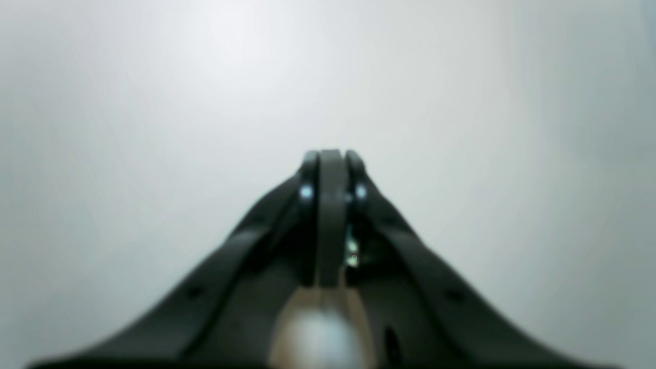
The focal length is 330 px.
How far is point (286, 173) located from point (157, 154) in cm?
4.9

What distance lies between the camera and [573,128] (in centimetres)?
14.5

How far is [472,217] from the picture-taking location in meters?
0.138

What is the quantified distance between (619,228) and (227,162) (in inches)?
6.92

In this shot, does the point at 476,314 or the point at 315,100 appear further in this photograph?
the point at 315,100

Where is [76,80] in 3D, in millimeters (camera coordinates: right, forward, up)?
(-93, 118, 38)

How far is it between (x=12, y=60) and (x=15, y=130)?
2.6cm

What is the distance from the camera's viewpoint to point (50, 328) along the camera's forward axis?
115 mm

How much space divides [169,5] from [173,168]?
0.062 m

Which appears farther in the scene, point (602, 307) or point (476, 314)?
point (602, 307)

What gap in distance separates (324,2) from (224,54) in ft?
0.147

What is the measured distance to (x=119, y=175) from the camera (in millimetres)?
120

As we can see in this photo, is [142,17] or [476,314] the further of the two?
[142,17]

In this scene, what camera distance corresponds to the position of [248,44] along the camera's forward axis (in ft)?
0.415

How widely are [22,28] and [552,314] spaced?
0.793ft

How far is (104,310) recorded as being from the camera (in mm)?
118

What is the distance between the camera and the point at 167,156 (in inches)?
4.81

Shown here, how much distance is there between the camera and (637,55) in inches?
5.89

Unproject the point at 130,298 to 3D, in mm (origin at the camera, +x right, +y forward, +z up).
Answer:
(-74, 119, -43)

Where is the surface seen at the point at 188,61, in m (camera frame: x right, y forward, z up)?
(-0.053, 0.124, 0.047)

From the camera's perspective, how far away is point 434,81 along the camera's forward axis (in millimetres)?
136
